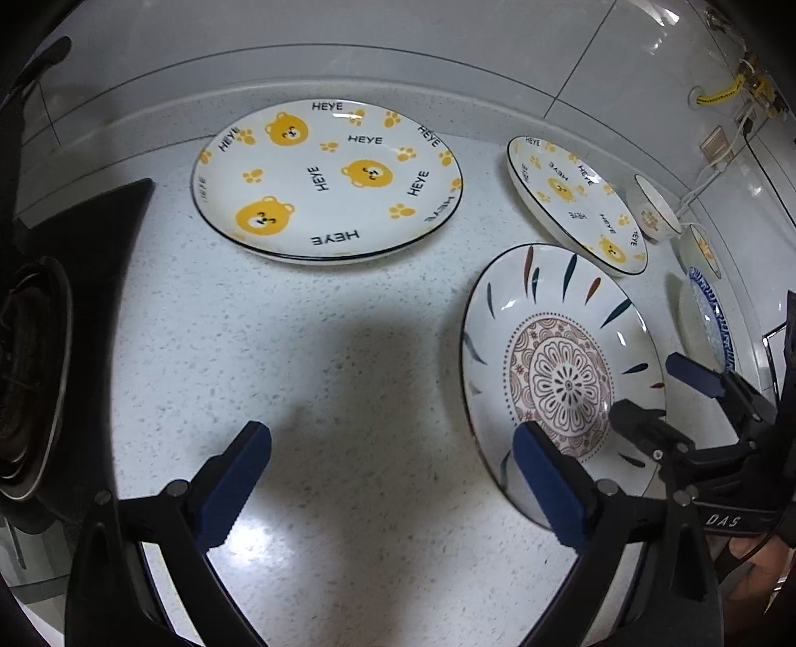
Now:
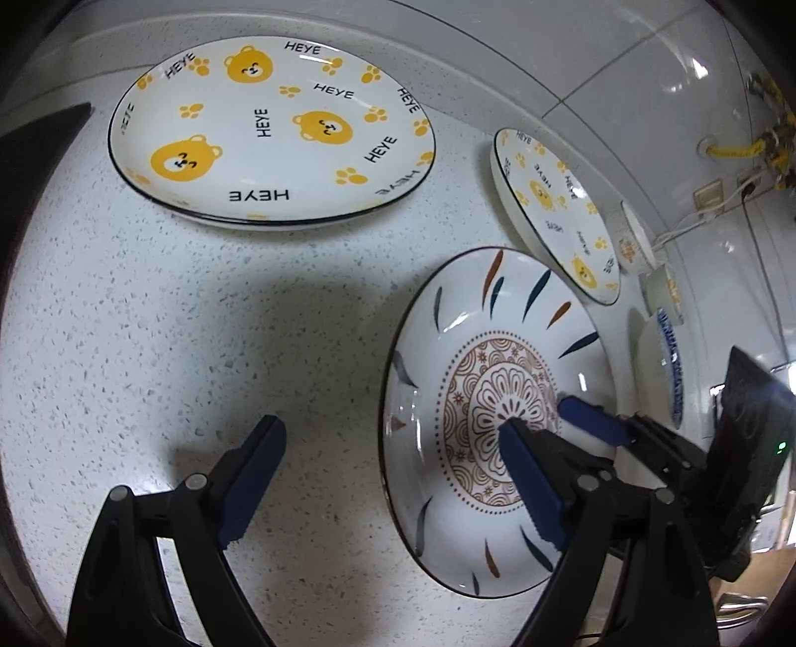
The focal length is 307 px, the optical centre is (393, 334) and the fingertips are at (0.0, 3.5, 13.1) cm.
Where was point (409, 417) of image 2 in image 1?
[483, 386]
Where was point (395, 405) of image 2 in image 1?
[471, 378]
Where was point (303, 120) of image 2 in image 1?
[349, 170]
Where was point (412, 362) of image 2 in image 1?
[478, 344]
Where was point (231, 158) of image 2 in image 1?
[303, 212]
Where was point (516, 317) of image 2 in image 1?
[556, 298]
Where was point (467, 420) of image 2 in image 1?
[529, 386]
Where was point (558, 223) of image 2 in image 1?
[581, 211]
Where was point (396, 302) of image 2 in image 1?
[458, 302]
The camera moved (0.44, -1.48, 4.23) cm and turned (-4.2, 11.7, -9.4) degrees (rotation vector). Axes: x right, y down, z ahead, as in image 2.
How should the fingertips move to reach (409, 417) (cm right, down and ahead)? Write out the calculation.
Match in image 1: (483, 386)
Lens distortion: small
With the camera's turn undone = (483, 386) rotated by (4.2, -11.7, 9.4) degrees = (410, 370)
Parallax in y = 370 - 417 = -47 px
Pixels from centre = 370 - 334 = 36 px
Depth = (focal length · move down - pixels from centre · move ahead) / parallax = (307 · (-1.48) - 36 · 4.23) / (-47) = (-454.36 - 152.28) / (-47) = -606.64 / (-47) = 12.9 cm
Right of the camera = (x - centre x) · depth / focal length = (409 - 393) · 12.9 / 307 = 0.7 cm
Down from the camera = (y - centre y) · depth / focal length = (417 - 334) · 12.9 / 307 = 3.5 cm
Offset = (right, down, depth) - fingertips = (0.7, 3.5, 12.9) - (0.0, 3.5, 13.1) = (0.7, 0.0, -0.2) cm
Between the fingers? yes
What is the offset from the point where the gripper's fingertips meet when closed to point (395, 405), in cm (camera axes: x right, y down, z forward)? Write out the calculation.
Match in image 1: (471, 378)
Lens distortion: small
With the camera's turn undone = (471, 378) rotated by (4.2, -11.7, 9.4) degrees = (401, 361)
Parallax in y = 361 - 405 = -44 px
Pixels from centre = 361 - 334 = 27 px
Depth = (focal length · move down - pixels from centre · move ahead) / parallax = (307 · (-1.48) - 27 · 4.23) / (-44) = (-454.36 - 114.21) / (-44) = -568.57 / (-44) = 12.9 cm
Right of the camera = (x - centre x) · depth / focal length = (395 - 393) · 12.9 / 307 = 0.1 cm
Down from the camera = (y - centre y) · depth / focal length = (405 - 334) · 12.9 / 307 = 3.0 cm
Offset = (right, down, depth) - fingertips = (0.1, 3.0, 12.9) - (0.0, 3.5, 13.1) = (0.1, -0.5, -0.2) cm
Between the fingers? yes
